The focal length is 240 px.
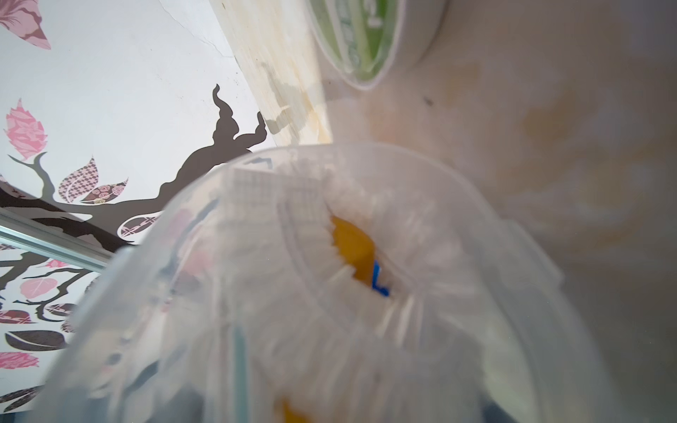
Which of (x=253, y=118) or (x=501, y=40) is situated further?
(x=253, y=118)

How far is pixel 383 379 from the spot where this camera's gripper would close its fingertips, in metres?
0.04

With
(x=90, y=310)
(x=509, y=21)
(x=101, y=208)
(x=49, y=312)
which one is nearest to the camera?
(x=509, y=21)

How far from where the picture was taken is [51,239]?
1.318ft

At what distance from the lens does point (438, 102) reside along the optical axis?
0.208 ft

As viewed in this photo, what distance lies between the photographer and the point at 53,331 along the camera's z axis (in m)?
0.56

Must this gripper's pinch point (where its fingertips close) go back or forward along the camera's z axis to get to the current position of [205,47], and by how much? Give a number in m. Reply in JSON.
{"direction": "forward", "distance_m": 0.265}

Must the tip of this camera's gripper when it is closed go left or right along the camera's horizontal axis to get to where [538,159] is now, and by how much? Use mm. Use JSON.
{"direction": "right", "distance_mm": 42}

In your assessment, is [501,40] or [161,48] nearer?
[501,40]

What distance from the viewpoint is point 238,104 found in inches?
17.39

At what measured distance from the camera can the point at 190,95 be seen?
15.57 inches

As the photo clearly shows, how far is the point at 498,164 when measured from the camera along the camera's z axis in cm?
5.7

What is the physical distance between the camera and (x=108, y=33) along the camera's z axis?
0.30 metres

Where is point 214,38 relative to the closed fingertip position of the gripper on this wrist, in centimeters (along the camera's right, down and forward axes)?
(-17.5, -28.3, 26.3)

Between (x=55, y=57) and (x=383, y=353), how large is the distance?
1.564ft

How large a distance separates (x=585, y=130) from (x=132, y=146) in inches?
20.95

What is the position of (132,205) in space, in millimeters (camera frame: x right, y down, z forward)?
(-393, 4, 473)

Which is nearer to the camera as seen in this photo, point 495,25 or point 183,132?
point 495,25

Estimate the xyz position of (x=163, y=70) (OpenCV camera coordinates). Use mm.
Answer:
(-250, -186, 356)

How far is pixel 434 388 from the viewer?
0.06m

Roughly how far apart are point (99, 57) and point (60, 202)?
0.25 meters

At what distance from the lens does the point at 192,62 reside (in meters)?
0.37

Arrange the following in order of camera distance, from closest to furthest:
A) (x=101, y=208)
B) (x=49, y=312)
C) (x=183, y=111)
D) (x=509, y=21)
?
(x=509, y=21)
(x=183, y=111)
(x=101, y=208)
(x=49, y=312)

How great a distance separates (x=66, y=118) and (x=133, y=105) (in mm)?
83

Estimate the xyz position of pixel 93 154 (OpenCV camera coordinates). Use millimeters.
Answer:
(-384, -74, 386)

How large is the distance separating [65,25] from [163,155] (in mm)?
194
